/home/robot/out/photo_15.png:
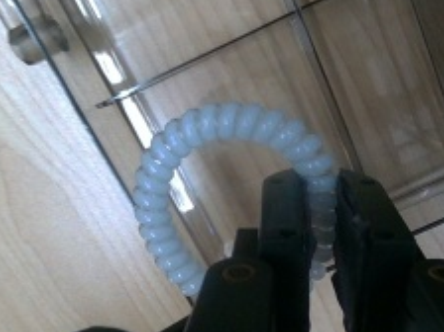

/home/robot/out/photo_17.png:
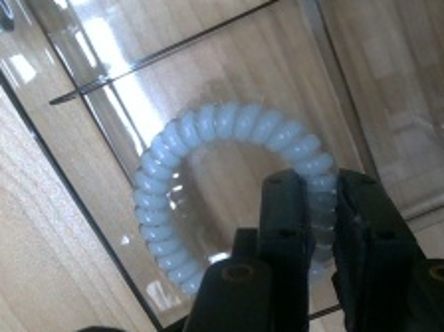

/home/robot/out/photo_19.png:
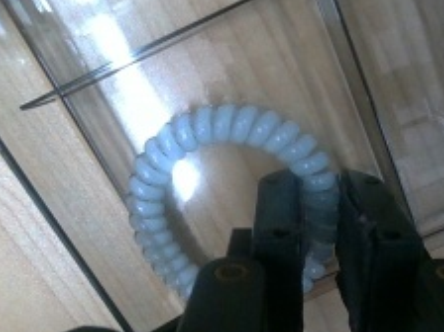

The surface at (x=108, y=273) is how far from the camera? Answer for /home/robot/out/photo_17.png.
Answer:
13.7 centimetres
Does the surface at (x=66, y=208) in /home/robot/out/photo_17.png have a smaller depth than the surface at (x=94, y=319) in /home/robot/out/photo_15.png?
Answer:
Yep
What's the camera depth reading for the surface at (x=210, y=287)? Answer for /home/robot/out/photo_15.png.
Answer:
6.8 centimetres
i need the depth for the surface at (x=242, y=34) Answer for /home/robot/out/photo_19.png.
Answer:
10.1 centimetres
